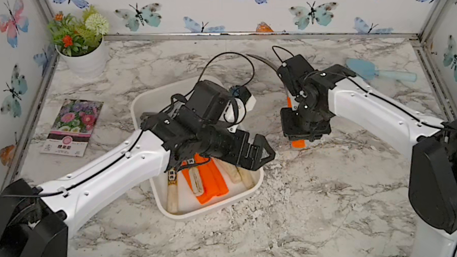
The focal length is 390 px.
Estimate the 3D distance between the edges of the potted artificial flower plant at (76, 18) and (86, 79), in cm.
18.8
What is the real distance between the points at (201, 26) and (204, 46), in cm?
8.5
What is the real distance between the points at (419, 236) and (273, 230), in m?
0.340
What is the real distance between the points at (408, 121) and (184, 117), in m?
0.341
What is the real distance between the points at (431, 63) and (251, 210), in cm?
77.7
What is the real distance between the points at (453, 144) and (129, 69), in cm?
87.2
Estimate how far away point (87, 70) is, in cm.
110.7
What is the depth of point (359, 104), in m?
0.601
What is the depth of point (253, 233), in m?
0.852
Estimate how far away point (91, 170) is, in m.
0.494
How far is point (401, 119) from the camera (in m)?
0.550
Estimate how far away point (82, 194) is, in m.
0.465
